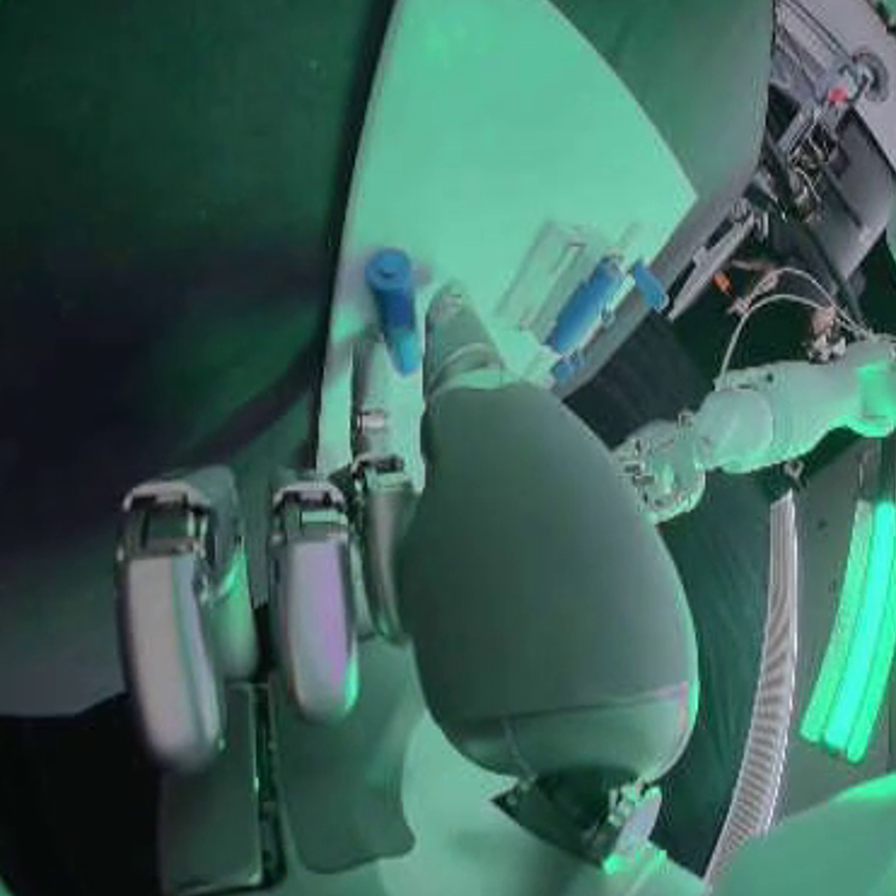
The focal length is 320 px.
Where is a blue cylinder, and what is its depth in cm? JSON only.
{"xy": [580, 312], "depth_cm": 18.7}
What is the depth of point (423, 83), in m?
0.065
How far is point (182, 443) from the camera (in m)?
0.103
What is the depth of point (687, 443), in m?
0.344
